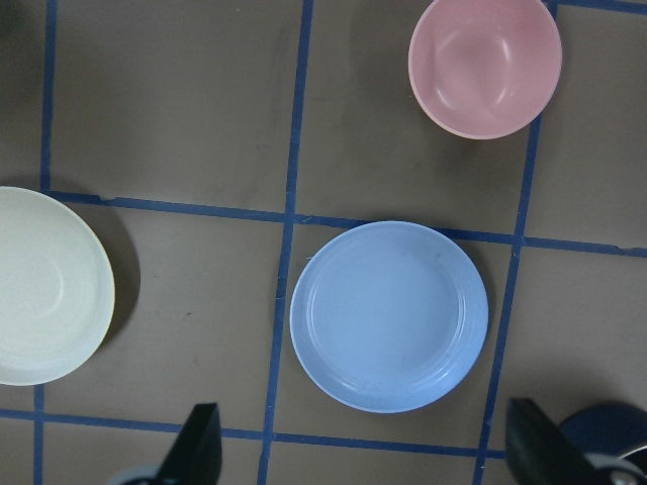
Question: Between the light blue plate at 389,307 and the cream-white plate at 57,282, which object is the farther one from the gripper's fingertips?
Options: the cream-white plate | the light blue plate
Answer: the cream-white plate

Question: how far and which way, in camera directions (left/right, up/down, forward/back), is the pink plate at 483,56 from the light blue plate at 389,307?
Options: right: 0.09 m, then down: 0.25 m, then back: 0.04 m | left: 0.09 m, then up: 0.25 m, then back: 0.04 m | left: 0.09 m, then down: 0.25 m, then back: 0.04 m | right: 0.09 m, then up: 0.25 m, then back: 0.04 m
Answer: right: 0.09 m, then up: 0.25 m, then back: 0.04 m

